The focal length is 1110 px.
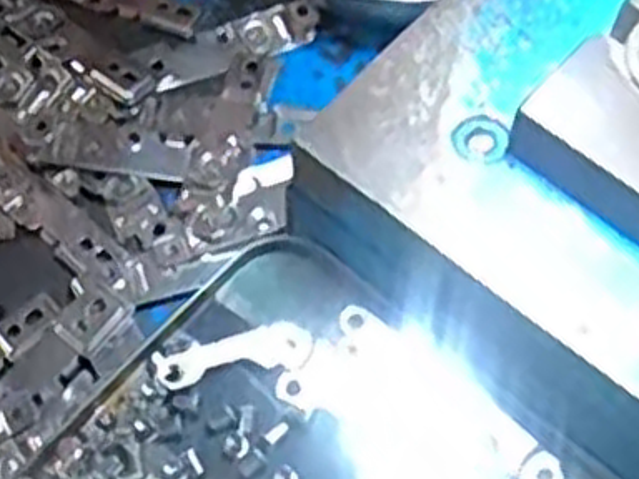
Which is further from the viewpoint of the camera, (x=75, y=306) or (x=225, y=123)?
(x=225, y=123)

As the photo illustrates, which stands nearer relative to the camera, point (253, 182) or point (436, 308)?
point (436, 308)

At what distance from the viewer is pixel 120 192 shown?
408 mm

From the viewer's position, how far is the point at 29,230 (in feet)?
1.321

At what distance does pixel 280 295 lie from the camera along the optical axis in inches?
13.28

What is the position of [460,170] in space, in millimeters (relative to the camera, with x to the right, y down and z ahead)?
(38, -19, 306)

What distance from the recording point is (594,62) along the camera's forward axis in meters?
0.297

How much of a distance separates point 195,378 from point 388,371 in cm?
5.7

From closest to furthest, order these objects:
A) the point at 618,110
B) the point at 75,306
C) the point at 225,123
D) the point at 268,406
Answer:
the point at 618,110 < the point at 268,406 < the point at 75,306 < the point at 225,123

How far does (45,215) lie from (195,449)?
0.437 feet

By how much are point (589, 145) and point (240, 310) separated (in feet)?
0.371

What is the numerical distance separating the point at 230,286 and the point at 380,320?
0.153 ft

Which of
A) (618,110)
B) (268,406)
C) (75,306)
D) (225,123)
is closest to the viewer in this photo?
(618,110)

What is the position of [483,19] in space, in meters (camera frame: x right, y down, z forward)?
(0.047, -0.064, 0.327)

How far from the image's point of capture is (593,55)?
298 mm

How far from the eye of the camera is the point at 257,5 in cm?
45.3

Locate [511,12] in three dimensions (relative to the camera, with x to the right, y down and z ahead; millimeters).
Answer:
(55, -66, 328)

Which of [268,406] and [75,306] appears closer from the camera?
[268,406]

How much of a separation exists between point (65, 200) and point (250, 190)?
0.070 m

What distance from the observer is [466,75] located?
319 millimetres

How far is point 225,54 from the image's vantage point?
0.443 m

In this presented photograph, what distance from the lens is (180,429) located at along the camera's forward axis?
0.316 meters
